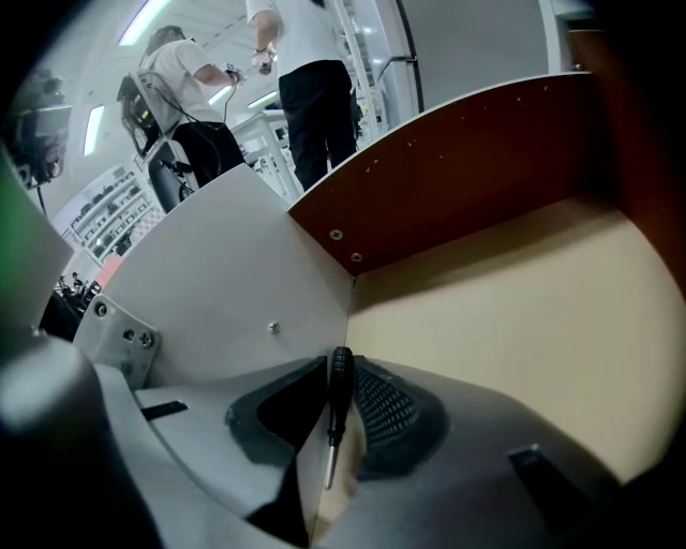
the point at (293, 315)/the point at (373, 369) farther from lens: The point at (293, 315).
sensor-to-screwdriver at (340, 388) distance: 10cm.
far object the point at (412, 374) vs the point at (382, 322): The point at (382, 322).
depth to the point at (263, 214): 11cm.
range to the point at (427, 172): 9cm.
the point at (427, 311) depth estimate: 11cm.
